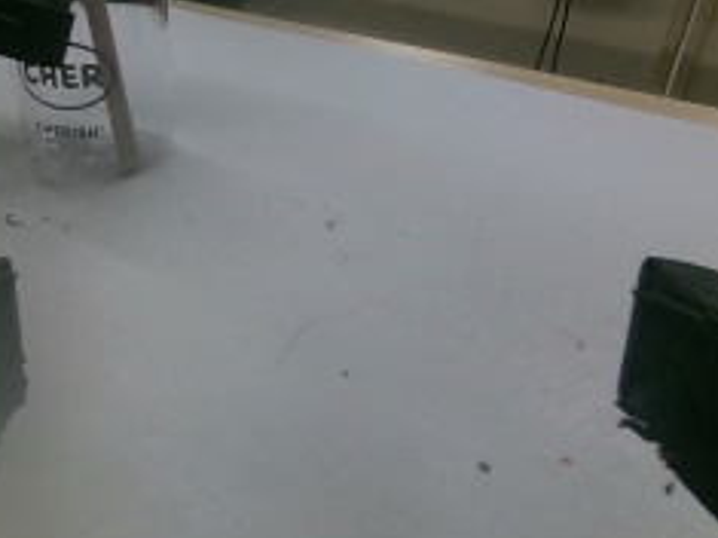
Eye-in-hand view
[request] The surface at (313, 444) to the surface at (44, 169), how far in cm? Round it. Write numbers in words.
[reply] nineteen centimetres
[request] Please give distance of the surface at (44, 340) from the surface at (175, 148). Give it in cm. Round it. Write numbers in words.
[reply] fifteen centimetres
[request] Along the viewing direction, how far away is the surface at (44, 169) in cm? Round it. Write numbers in words.
[reply] twenty-eight centimetres
[request] distance from camera to the surface at (44, 340) in cm? Round it. Write numbers in words.
[reply] twenty centimetres
[request] Please compute the straight-line distance between the surface at (410, 426) and the surface at (487, 136). Give it in cm. Round it. Write numbers in words.
[reply] twenty-two centimetres
